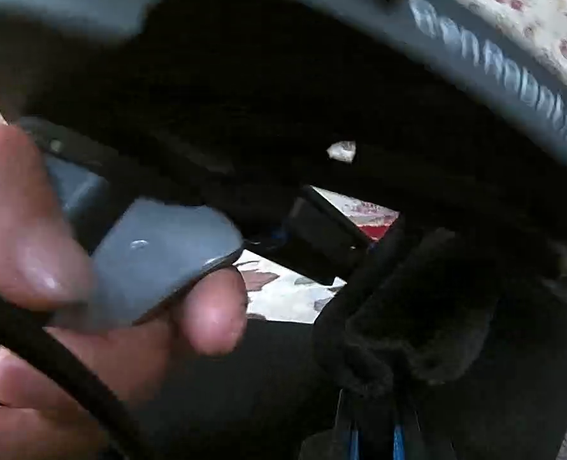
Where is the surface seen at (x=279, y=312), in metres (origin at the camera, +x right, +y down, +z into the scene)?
(-0.004, 0.073, 0.342)

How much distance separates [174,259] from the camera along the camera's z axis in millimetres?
73

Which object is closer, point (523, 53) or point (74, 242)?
point (523, 53)

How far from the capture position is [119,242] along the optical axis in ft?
0.230

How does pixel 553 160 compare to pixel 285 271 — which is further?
pixel 285 271

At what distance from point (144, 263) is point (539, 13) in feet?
2.003

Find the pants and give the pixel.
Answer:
(414, 333)

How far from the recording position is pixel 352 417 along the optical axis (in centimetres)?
9.0

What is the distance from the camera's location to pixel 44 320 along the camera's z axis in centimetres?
6.3

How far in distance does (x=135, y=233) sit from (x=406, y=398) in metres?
0.076

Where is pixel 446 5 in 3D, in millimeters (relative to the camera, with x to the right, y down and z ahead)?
(20, -32, 45)

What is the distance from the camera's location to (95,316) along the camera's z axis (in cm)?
6.8

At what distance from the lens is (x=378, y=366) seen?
9.9 centimetres

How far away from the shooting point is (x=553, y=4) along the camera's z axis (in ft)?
1.314

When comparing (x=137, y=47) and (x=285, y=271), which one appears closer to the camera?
(x=137, y=47)

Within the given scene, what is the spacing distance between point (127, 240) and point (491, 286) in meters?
0.097

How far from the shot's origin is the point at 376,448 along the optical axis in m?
0.087

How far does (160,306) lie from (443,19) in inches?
2.67
